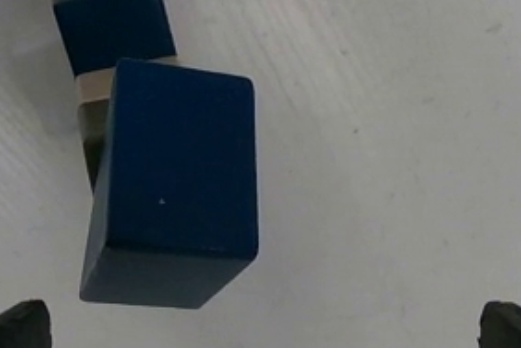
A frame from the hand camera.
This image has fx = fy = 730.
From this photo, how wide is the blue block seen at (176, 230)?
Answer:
about 0.030 metres
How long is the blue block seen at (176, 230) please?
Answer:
about 0.052 metres
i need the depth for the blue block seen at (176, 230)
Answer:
about 0.135 metres
